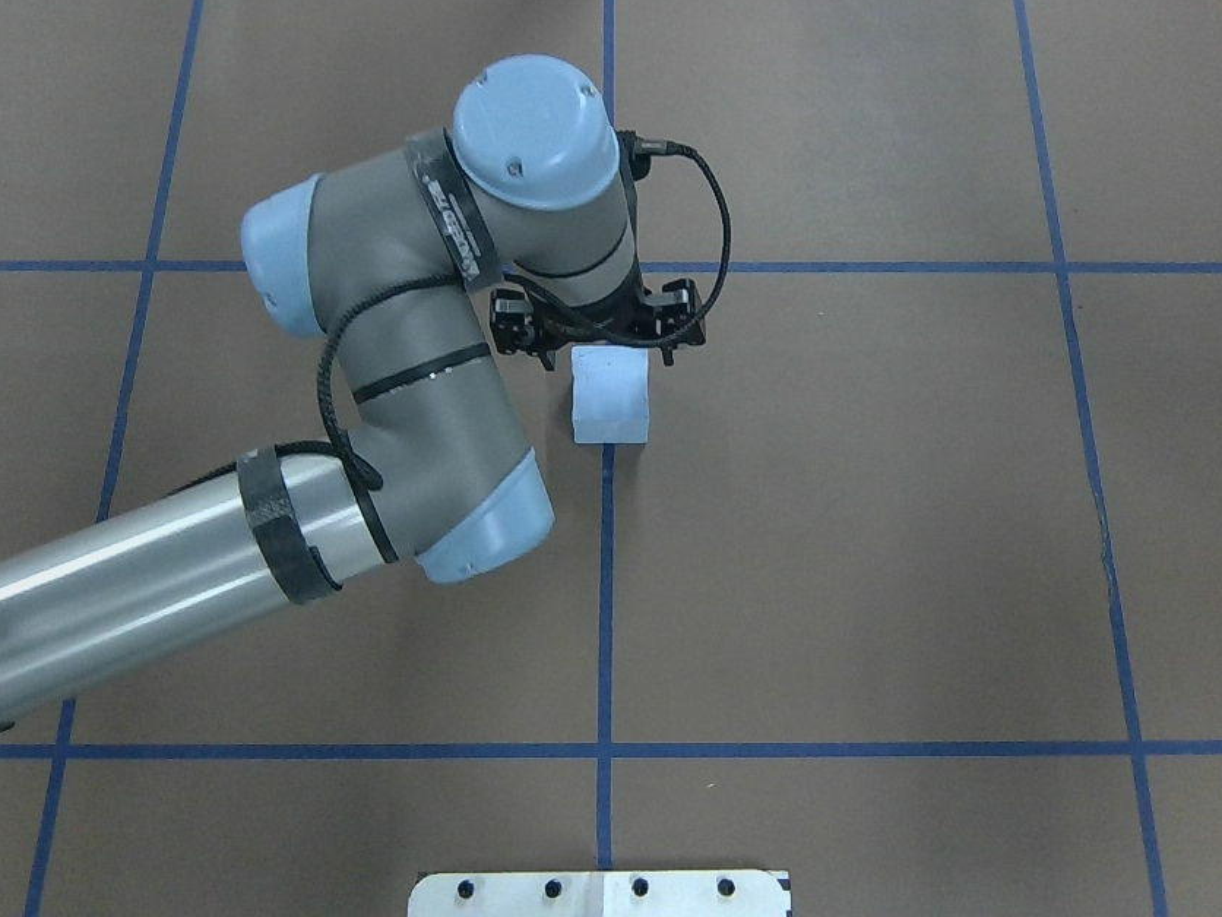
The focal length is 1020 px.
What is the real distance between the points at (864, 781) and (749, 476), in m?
0.24
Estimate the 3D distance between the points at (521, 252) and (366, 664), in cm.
39.9
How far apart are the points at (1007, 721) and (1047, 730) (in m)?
0.03
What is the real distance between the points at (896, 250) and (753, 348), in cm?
16.1
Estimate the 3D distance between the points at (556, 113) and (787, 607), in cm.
46.2
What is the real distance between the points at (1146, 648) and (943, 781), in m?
0.19
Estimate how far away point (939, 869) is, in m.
0.73
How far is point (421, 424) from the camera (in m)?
0.51
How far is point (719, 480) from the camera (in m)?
0.83
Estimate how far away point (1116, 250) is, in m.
0.91
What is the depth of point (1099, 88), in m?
0.97
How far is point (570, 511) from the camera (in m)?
0.82
